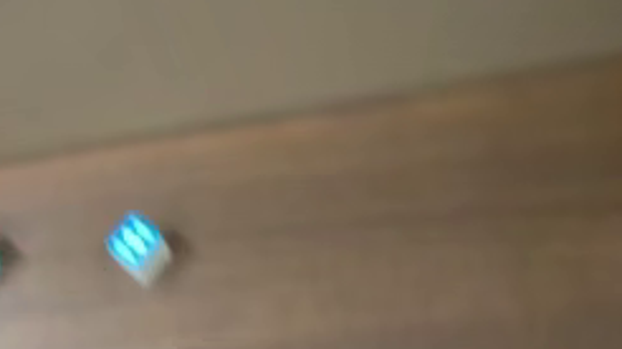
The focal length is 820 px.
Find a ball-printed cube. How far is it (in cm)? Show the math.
Position in the image: (137, 246)
Edge pixels: (118, 225), (162, 270)
Span in the image = √((162 − 118)² + (270 − 225)²) = 63 px
Physical span ≈ 4.6 cm
Distance = focal length × physical span ÷ span in the image = 820 × 4.6 ÷ 63 = 59.9 cm
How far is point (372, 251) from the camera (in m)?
0.58
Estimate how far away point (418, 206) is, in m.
0.59
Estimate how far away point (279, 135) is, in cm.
64.9
